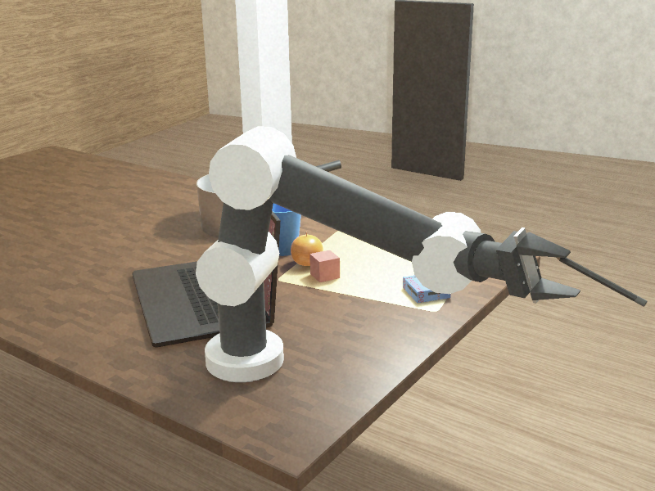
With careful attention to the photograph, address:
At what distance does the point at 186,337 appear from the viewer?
138.4 cm

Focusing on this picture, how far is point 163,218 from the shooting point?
1985 millimetres

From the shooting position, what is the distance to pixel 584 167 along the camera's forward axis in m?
4.477

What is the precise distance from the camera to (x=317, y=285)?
1.600 m

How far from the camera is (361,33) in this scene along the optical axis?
510.6 centimetres

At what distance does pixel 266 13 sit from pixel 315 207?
1693 millimetres

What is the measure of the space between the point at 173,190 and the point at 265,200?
111.8 centimetres

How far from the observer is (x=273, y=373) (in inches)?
50.43

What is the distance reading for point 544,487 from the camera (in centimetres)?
194.8

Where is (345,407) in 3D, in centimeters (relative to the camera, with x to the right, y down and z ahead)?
(2.8, 25.3, 119.5)

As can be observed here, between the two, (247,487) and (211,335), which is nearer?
(211,335)

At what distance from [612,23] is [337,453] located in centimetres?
397.4

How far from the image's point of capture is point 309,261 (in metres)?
1.661

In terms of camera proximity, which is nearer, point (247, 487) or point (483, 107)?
point (247, 487)

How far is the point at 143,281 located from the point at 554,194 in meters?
2.932

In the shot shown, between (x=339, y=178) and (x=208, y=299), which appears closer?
(x=339, y=178)

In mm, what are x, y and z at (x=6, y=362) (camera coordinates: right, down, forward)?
(-1073, 390, 2549)
